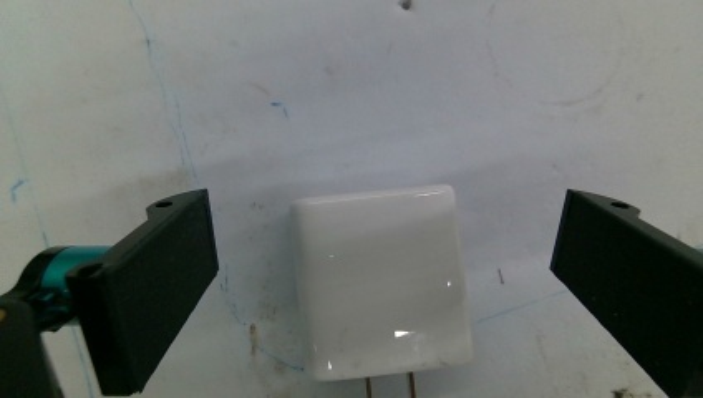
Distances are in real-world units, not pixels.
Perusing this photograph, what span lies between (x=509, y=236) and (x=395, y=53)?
0.241 ft

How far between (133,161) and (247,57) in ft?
0.171

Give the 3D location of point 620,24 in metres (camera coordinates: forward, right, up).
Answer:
(0.126, 0.095, 0.062)

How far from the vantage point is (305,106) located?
0.122m

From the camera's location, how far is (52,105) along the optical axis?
4.72 inches

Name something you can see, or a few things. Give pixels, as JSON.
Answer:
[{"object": "white plug adapter", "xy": [378, 279]}]

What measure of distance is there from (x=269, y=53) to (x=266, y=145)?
0.031 m

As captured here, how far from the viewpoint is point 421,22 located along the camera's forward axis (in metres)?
0.124

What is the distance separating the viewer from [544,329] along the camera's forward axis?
12.0 cm

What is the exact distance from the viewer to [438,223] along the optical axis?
10.1cm

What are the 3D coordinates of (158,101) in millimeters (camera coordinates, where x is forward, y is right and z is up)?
(121, -65, 33)

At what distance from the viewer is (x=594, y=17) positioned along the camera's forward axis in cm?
12.6

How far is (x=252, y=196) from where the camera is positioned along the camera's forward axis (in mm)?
120

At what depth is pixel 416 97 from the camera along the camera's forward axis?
12.3cm

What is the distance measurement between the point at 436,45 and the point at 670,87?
0.274 ft
